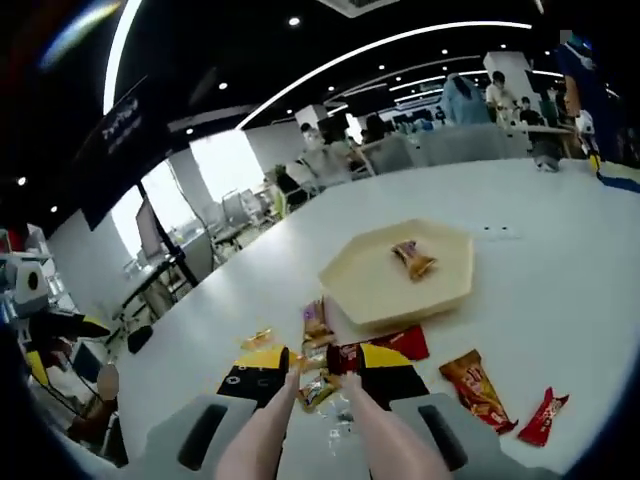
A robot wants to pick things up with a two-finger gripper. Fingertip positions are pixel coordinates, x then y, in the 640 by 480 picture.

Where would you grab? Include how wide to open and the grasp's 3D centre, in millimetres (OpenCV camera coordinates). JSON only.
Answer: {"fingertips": [[399, 270], [443, 258]], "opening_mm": 63, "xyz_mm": [129, 22, 258]}

